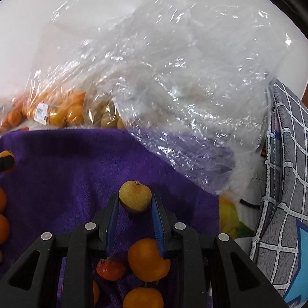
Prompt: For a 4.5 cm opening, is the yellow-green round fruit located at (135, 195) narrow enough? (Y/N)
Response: Y

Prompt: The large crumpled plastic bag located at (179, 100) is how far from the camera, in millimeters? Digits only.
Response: 142

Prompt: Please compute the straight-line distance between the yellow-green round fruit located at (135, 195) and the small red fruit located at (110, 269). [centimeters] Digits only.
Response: 6.2

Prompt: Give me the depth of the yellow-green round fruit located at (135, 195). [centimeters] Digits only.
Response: 11.1

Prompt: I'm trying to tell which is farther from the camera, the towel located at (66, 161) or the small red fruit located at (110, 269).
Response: towel

